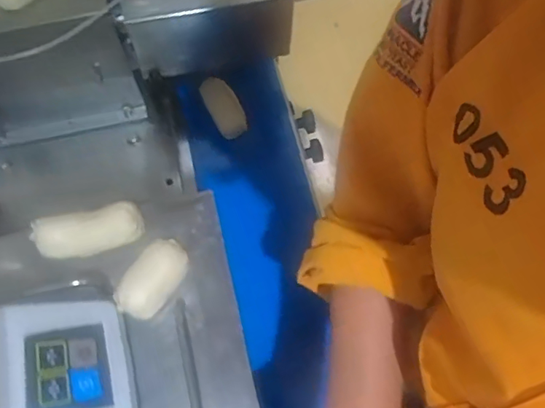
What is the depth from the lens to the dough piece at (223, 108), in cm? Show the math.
Opposite edges: (208, 78), (239, 135)
Actual size parallel to the image plane ≈ 9.3 cm
Size in the image = √((239 − 208)² + (135 − 78)²) = 65 px
Focal length ≈ 500 px
Distance from the camera = focal length × actual size ÷ size in the image = 500 × 9.3 ÷ 65 = 71.5 cm
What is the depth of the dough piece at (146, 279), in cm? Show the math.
Opposite edges: (176, 241), (123, 312)
Actual size parallel to the image plane ≈ 7.6 cm
Size in the image = √((176 − 123)² + (312 − 241)²) = 89 px
Distance from the camera = focal length × actual size ÷ size in the image = 500 × 7.6 ÷ 89 = 42.7 cm
